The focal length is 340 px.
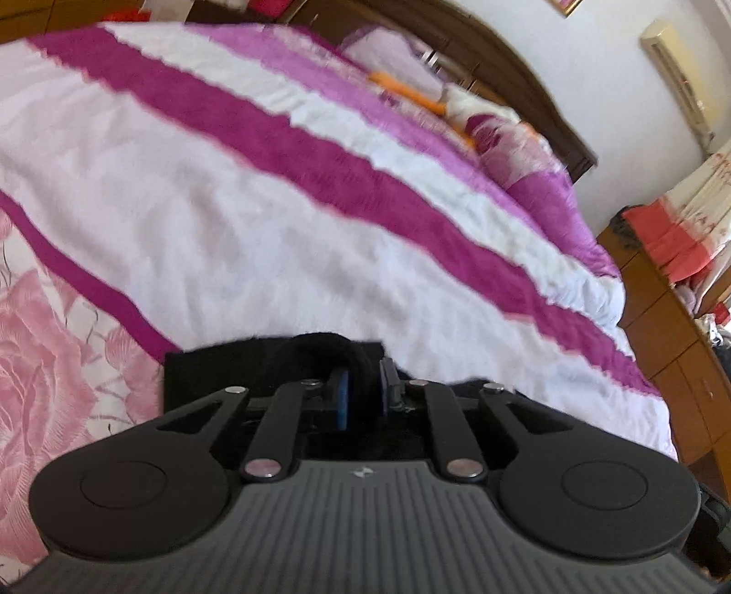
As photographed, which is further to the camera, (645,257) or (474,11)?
(645,257)

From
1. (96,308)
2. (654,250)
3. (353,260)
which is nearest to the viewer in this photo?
(96,308)

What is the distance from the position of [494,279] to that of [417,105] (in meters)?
0.957

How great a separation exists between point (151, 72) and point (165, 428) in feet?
1.620

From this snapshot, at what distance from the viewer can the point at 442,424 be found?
7.7 cm

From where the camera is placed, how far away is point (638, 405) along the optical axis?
45.9cm

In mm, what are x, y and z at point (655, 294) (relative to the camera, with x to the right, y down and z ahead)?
(1648, 44, 1422)

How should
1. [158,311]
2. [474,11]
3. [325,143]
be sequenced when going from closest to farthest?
[158,311] < [325,143] < [474,11]

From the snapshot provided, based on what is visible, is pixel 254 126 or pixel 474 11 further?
pixel 474 11

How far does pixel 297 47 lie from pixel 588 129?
1760 millimetres

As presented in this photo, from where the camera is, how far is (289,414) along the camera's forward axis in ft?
0.265

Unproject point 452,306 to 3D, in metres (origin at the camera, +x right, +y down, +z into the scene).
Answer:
(0.079, 0.018, 0.305)

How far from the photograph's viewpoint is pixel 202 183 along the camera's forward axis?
0.749ft

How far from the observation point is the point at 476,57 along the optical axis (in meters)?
1.477

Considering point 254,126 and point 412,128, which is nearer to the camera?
point 254,126

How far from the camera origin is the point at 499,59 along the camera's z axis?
145.9 centimetres

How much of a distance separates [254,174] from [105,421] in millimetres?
235

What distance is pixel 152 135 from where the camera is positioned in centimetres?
23.4

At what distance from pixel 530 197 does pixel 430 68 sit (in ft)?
3.501

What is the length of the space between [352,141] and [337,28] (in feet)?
4.553

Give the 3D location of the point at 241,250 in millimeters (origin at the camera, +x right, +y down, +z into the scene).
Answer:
(-80, -24, 212)

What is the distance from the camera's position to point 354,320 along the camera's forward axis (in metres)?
0.231

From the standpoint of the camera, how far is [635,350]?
140.8cm
